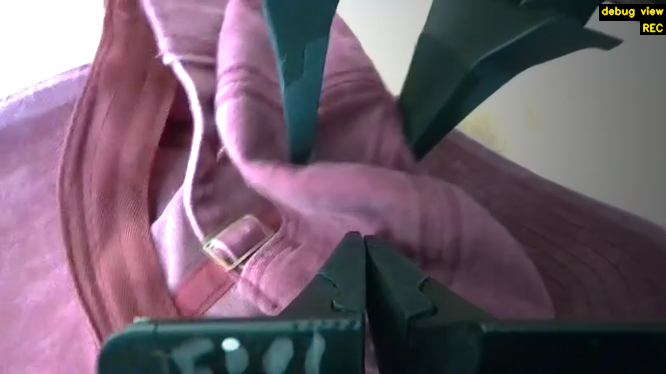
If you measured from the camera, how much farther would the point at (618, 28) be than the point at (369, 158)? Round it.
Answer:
6 centimetres
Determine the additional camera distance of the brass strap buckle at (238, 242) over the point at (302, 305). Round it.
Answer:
6 centimetres
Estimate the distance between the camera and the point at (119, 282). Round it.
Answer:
14 centimetres
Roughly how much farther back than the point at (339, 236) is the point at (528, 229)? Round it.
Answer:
3 centimetres
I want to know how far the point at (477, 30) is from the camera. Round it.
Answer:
10 centimetres
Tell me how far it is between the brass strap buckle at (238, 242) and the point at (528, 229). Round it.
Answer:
12 centimetres
